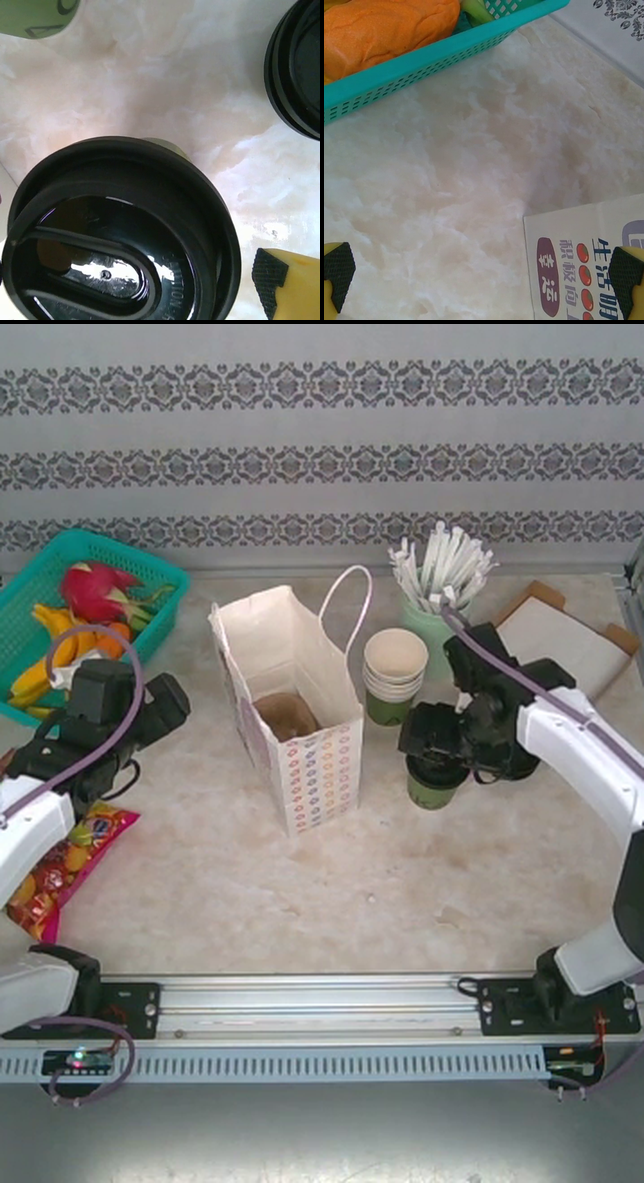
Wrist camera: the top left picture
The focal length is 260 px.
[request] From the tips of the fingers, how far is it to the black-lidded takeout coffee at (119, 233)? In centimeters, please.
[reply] roughly 1.1 cm
